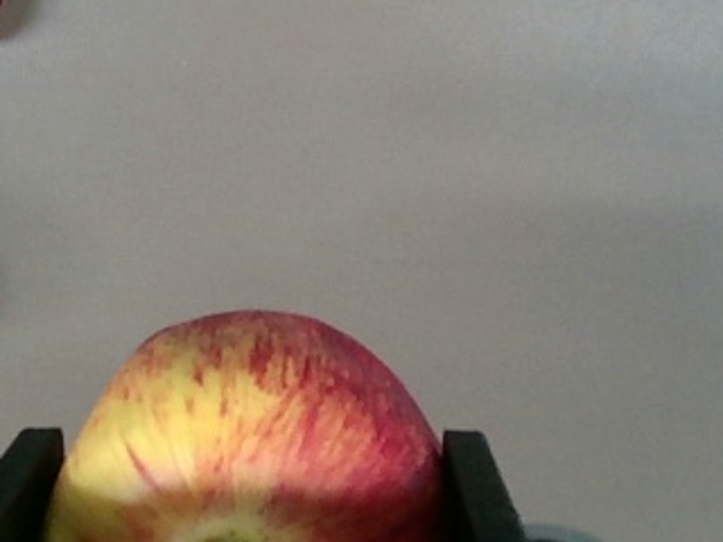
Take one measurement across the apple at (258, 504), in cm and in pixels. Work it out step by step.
True size ~ 5.9 cm
Edges: (50, 504), (441, 504)
Size in the image = 441 - 50 = 391 px
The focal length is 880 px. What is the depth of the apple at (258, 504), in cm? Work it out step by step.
Depth = focal length * true size / size in the image = 880 * 5.9 / 391 = 13.3 cm
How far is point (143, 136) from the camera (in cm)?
43.2
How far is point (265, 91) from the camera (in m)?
0.43
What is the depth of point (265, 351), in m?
0.13
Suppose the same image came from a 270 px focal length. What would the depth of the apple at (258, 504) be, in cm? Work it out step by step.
Depth = focal length * true size / size in the image = 270 * 5.9 / 391 = 4.1 cm
